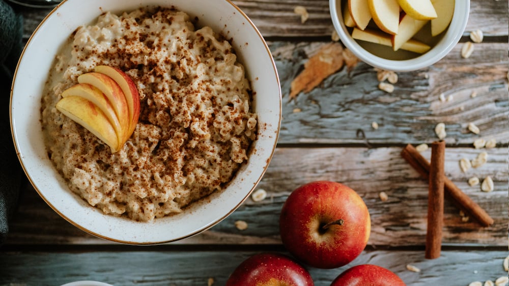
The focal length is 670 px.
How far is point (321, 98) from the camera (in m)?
0.55
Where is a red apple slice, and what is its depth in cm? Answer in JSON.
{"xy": [387, 40], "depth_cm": 52.7}
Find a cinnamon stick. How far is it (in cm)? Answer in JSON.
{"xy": [435, 201], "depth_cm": 53.9}
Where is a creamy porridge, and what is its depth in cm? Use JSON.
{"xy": [169, 115], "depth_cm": 49.3}
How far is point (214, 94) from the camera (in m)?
0.49
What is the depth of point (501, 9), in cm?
56.0
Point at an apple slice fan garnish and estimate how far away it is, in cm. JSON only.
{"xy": [104, 105], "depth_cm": 47.0}
